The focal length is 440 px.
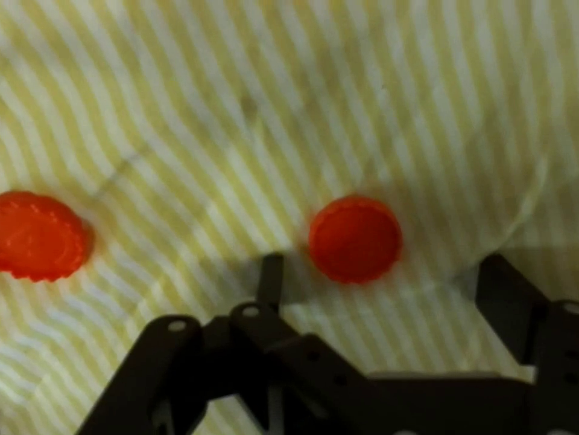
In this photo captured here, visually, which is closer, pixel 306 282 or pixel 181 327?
pixel 181 327

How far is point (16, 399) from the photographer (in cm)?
16.8

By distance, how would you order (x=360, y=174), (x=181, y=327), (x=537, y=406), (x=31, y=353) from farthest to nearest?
(x=31, y=353) → (x=360, y=174) → (x=181, y=327) → (x=537, y=406)

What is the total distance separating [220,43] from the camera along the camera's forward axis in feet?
0.394

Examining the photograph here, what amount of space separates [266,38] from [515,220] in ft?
0.310

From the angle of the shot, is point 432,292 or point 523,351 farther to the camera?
point 432,292

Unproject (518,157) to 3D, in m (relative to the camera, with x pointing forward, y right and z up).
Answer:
(0.132, 0.069, 0.018)

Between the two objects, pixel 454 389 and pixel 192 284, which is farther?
pixel 192 284

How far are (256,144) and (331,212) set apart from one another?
0.031 meters

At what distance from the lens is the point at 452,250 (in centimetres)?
14.4

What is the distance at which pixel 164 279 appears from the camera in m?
0.149

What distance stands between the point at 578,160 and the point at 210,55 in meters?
0.113

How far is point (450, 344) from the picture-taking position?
15.6cm

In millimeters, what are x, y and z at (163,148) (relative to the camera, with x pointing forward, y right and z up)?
(131, -37, 20)

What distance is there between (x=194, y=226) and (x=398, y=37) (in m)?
0.082

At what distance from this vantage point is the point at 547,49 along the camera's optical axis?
0.122 meters

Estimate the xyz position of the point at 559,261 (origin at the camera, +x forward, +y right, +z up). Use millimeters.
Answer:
(143, 89, -15)

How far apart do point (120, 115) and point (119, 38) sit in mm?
20

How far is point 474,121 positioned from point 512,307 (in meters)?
0.058

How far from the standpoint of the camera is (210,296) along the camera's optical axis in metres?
0.151

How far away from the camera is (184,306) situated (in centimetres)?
15.3

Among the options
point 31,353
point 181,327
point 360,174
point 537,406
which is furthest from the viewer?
point 31,353

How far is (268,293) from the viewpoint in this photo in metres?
0.132
